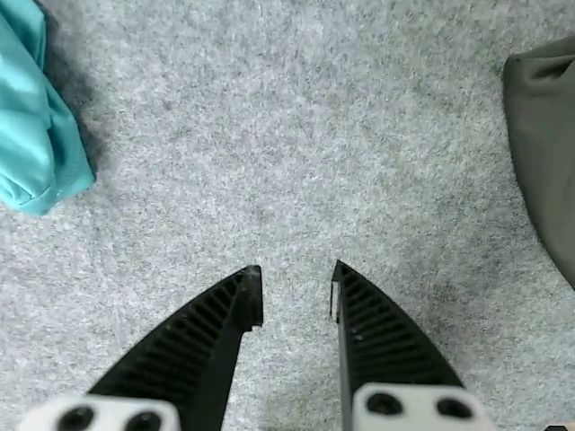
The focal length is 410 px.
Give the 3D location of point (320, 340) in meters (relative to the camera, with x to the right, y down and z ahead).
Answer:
(0.026, 0.079, 0.249)

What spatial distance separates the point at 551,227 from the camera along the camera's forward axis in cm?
21.6

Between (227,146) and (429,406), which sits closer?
(429,406)

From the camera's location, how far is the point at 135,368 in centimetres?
8.6

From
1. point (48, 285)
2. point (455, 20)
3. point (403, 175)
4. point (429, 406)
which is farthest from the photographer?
point (48, 285)

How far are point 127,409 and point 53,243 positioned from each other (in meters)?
0.181

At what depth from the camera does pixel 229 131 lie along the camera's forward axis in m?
0.198

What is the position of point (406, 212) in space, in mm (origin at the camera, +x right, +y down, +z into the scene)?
(68, 1, 216)

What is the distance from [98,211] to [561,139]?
236 mm

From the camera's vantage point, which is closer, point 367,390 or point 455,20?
point 367,390

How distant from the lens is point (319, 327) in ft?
0.805

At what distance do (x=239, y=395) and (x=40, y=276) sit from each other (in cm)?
14.2

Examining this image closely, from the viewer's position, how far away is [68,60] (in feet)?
0.609

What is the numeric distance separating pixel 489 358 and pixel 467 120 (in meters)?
0.153

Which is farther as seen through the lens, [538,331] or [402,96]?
[538,331]

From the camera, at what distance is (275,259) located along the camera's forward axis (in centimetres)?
22.7

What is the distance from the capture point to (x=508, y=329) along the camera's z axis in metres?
0.246

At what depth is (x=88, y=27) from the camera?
18.0cm

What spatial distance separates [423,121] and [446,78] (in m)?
0.021

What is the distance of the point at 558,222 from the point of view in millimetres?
215

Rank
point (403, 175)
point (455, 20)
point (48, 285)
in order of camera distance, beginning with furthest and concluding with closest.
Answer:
point (48, 285)
point (403, 175)
point (455, 20)

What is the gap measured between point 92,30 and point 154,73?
3.1cm

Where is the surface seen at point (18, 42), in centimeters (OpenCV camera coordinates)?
(-10.0, -6.5, 15.8)
